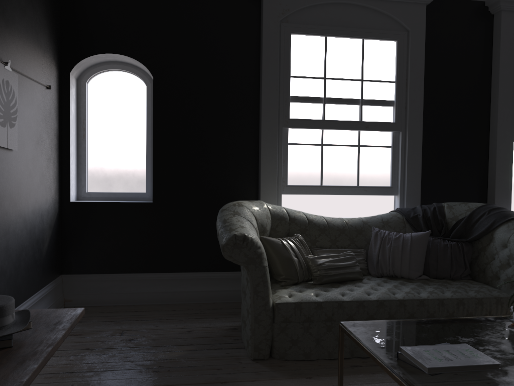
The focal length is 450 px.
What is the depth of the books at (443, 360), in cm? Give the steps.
Edges: (398, 352), (499, 364)
Physical size ≈ 41.1 cm
Apparent size = sqrt((499 - 398)^2 + (364 - 352)^2) = 102 px
Distance from the camera = focal length * physical size / apparent size = 450 * 41.1 / 102 = 181.3 cm
